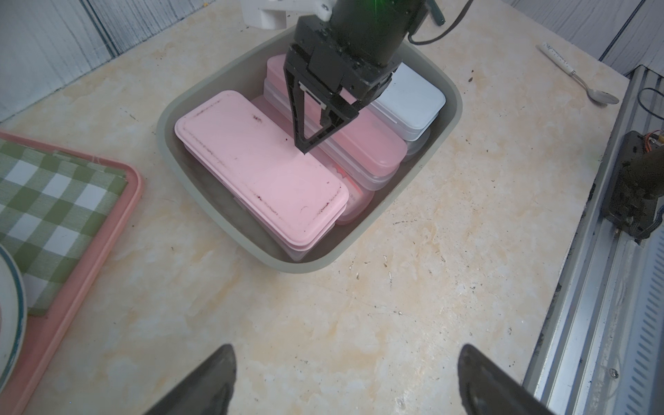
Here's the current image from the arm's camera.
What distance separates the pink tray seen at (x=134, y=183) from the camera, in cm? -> Around 28.5 centimeters.
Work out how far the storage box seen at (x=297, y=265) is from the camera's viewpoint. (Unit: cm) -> Around 22.5 centimeters.
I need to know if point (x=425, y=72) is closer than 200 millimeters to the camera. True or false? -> False.
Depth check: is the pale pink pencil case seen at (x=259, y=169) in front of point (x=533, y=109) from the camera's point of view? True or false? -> True.
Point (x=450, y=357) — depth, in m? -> Around 0.269 meters.
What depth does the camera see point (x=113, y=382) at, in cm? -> Around 22.8 centimeters.
